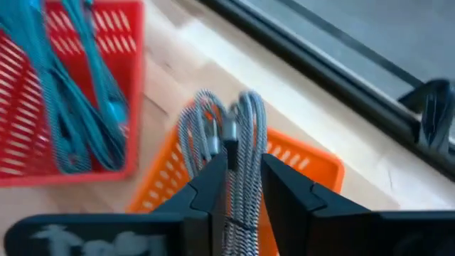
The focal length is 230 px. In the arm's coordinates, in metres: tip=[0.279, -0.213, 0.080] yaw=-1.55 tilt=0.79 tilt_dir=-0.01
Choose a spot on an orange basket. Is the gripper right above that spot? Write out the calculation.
Orange basket: pixel (312, 167)
Going straight down, the gripper lands at: (246, 171)
Gap right in the image ≈ 0.049 m
Gap up in the image ≈ 0.011 m
Image right, in the arm's axes = (cos(yaw), sin(yaw)) = (cos(-1.55), sin(-1.55)) = (0.021, -1.000)
Image up, in the arm's axes = (-sin(yaw), cos(yaw)) = (1.000, 0.021)
Move = gap right × image right + gap up × image up = 0.049 × (0.021, -1.000) + 0.011 × (1.000, 0.021) = (0.012, -0.049) m
Goal = tip + move = (0.279, -0.213) + (0.012, -0.049) = (0.291, -0.262) m
Distance to move = √(0.012² + (-0.049)²) = 0.050 m
Lined up (within 0.02 m)? 0.050 ≥ 0.02, so no
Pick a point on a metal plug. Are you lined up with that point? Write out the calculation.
Metal plug: pixel (229, 131)
Going straight down, the gripper lands at: (246, 171)
Gap right in the image ≈ -0.009 m
Gap up in the image ≈ 0.021 m
Image right, in the arm's axes = (cos(yaw), sin(yaw)) = (cos(-1.55), sin(-1.55)) = (0.021, -1.000)
Image up, in the arm's axes = (-sin(yaw), cos(yaw)) = (1.000, 0.021)
Move = gap right × image right + gap up × image up = -0.009 × (0.021, -1.000) + 0.021 × (1.000, 0.021) = (0.021, 0.009) m
Goal = tip + move = (0.279, -0.213) + (0.021, 0.009) = (0.300, -0.204) m
Distance to move = √(0.021² + 0.009²) = 0.023 m
Lined up (within 0.02 m)? 0.023 ≥ 0.02, so no
